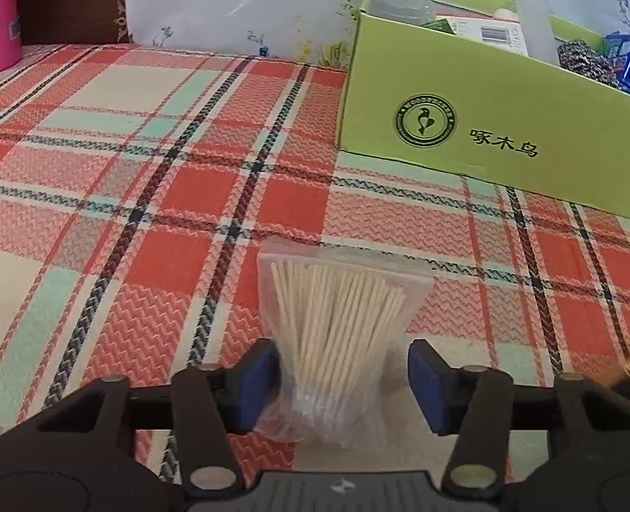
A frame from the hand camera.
Prompt: Which is more close to camera, the spot at (331, 327) or the plaid tablecloth at pixel (111, 173)? Reply in plain English.
Response: The spot at (331, 327) is in front.

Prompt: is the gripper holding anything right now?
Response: No, its jaws are open around the bottom of a clear bag but don't appear to have gripped it.

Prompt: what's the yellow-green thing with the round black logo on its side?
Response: An open box with assorted items in it

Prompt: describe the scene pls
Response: A table is covered with a red, cream and pale green plaid cloth, with a clear plastic bag of thin wooden sticks lying in front of the gripper. A yellow-green box full of assorted items sits at the back right, and part of a pink object shows at the top left. Behind them is a whitish surface with a floral pattern.

Prompt: What's the depth to the green box at pixel (526, 138) in cm? Reply in plain English.
Response: 22.9 centimeters or so.

